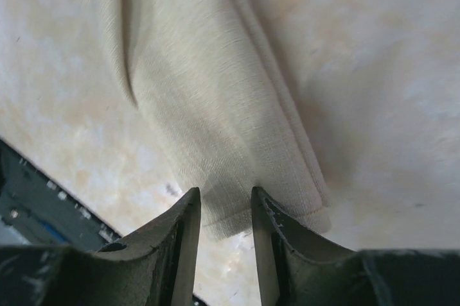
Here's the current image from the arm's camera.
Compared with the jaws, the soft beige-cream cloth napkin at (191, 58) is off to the left.
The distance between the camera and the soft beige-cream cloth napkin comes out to 14.8 cm.
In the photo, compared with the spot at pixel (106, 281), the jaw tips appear higher.
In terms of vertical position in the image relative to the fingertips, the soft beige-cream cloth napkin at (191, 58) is further up.
